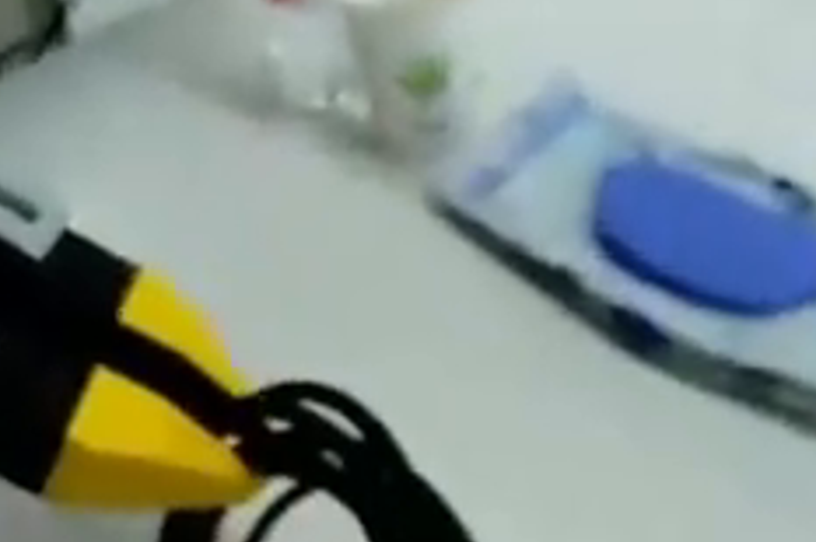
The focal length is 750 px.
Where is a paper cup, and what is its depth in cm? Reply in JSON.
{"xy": [393, 15], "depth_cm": 29.4}
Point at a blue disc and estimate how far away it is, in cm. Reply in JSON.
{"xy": [723, 243], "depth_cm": 27.8}
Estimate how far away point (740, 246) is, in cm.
27.6
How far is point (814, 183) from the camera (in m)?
0.32
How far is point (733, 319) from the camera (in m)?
0.25
